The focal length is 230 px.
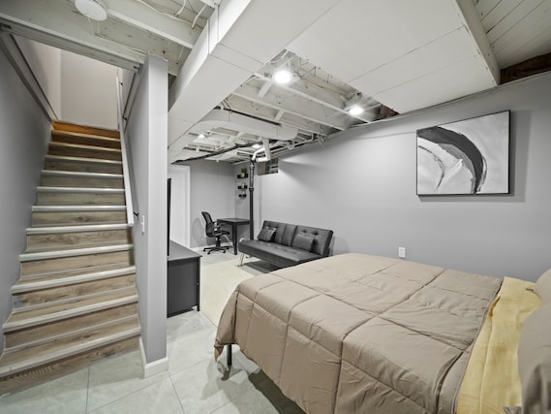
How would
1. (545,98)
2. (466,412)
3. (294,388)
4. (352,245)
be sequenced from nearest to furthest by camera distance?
(466,412) → (294,388) → (545,98) → (352,245)

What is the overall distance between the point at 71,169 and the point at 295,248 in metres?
3.48

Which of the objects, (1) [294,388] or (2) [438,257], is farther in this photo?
(2) [438,257]

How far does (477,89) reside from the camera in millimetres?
2260

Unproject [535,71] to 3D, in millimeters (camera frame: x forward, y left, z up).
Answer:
(2024, -2392, 1242)

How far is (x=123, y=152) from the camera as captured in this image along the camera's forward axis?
2957mm

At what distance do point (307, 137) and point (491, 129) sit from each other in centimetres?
277

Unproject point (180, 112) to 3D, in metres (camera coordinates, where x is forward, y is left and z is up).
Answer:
(2.46, 1.02, 1.02)

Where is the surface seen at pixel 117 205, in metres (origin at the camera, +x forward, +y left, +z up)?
(2.86, 1.98, 0.02)

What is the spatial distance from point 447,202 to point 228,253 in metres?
4.59

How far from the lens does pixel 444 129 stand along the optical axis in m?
2.57

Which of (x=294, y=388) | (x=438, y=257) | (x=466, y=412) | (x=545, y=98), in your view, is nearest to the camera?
(x=466, y=412)

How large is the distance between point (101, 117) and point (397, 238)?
618cm

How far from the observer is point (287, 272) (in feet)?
6.25

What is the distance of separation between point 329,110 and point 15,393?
13.4 ft

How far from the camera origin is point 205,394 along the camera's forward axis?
1.57 meters

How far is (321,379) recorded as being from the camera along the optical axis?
109 centimetres

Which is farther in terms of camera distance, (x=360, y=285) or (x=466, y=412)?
(x=360, y=285)

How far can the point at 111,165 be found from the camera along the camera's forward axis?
128 inches

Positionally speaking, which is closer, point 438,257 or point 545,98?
point 545,98

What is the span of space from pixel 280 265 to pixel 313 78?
8.63ft

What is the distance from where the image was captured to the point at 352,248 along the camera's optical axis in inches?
143

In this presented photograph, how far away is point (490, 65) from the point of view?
1.92m
